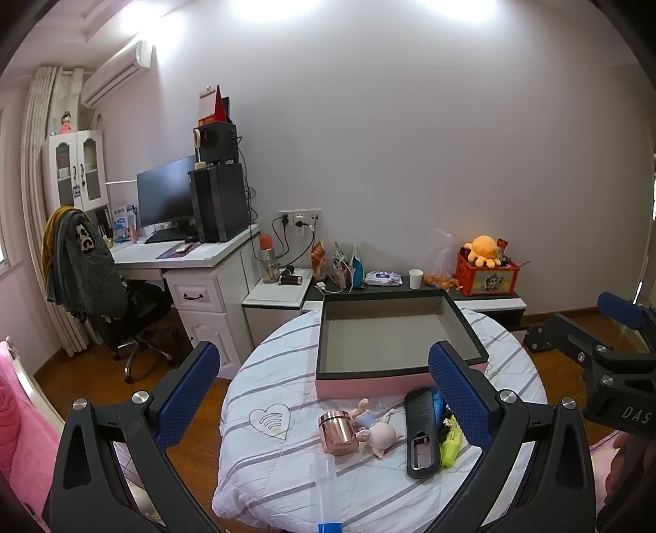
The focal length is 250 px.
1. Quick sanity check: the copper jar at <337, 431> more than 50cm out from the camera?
nope
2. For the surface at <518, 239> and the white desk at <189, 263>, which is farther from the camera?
The surface at <518, 239> is the farther one.
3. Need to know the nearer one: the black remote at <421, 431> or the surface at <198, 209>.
Pretty sure it's the black remote at <421, 431>.
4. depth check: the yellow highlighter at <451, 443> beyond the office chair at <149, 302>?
nope
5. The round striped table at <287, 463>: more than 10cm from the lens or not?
yep
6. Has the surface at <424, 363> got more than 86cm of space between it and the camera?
nope
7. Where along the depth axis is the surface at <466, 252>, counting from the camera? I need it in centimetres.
Roughly 120.5cm from the viewpoint.
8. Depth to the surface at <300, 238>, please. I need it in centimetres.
Its depth is about 140.9cm.
